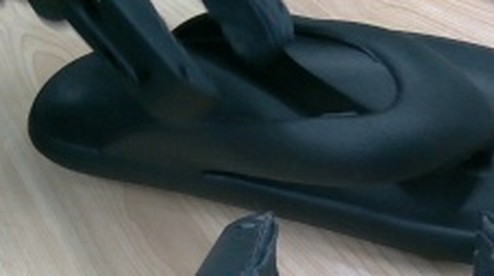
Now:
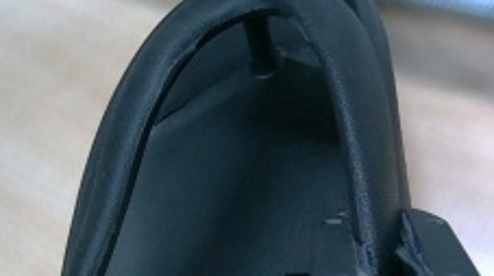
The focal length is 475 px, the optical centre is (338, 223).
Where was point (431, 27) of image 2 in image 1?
out of view
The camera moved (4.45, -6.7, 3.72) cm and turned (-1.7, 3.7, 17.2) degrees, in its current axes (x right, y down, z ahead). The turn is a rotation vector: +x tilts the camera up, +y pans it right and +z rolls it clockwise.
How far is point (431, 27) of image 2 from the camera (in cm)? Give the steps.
Same point in image 1: out of view, so can't triangulate
Depth by eye ~ 21.5 cm
